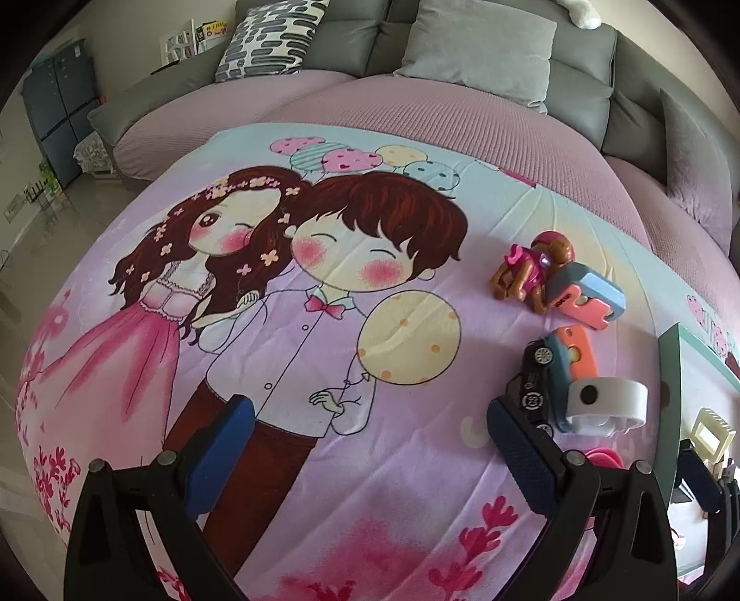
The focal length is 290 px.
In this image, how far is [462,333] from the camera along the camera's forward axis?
0.570 feet

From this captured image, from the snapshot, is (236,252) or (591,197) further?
(591,197)

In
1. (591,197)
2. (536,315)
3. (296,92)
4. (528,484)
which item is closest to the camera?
(528,484)

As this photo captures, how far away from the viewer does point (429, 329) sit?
175mm

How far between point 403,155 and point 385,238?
0.145 meters

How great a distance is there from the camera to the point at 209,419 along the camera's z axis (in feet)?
0.459

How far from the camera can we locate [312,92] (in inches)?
20.66

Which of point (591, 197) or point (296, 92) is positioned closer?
point (591, 197)

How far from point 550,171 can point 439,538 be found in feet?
1.471

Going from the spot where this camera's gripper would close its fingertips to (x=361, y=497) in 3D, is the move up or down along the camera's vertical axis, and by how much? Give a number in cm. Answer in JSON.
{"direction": "down", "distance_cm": 5.7}

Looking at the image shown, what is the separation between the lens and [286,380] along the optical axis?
156 mm

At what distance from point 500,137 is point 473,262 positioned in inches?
12.45

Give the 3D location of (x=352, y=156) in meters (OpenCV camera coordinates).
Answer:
(-0.018, -0.177, 0.273)

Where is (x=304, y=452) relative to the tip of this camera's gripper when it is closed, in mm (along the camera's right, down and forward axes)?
(-34, 36, 5)

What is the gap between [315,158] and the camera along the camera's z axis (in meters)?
0.267

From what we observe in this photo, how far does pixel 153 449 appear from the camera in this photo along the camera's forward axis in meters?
0.124

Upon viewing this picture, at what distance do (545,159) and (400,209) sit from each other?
0.315 metres

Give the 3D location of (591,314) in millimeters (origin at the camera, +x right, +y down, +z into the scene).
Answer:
(165, -3, 163)

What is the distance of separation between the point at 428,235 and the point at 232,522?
235 mm

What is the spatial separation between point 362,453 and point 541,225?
0.251 metres

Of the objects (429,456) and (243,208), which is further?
(243,208)

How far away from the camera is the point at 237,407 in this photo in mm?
98

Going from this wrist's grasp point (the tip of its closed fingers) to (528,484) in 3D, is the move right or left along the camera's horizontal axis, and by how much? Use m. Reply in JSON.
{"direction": "right", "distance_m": 0.054}

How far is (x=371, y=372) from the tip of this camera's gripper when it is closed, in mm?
31

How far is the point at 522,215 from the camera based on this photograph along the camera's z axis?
23.4 centimetres

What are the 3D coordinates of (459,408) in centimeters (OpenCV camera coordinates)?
(5.2, 5.1, 15.1)

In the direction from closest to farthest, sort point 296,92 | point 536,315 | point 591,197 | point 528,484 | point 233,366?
point 528,484, point 233,366, point 536,315, point 591,197, point 296,92
